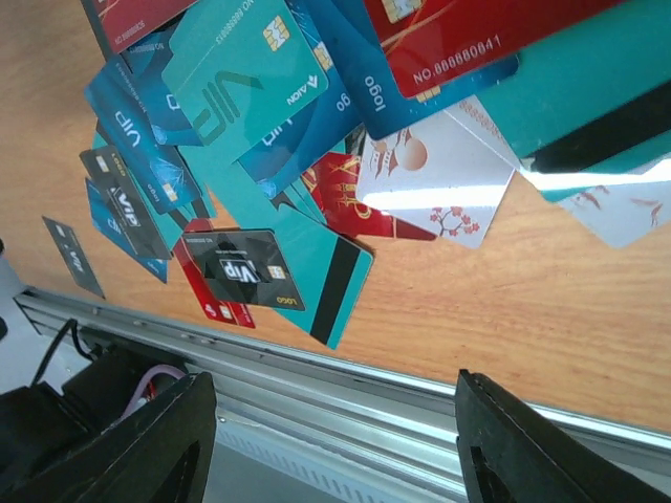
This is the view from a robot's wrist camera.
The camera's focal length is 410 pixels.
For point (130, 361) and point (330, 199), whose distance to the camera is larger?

point (130, 361)

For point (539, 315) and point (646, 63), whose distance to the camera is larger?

point (539, 315)

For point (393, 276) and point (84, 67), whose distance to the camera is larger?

point (84, 67)

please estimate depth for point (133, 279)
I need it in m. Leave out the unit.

0.352

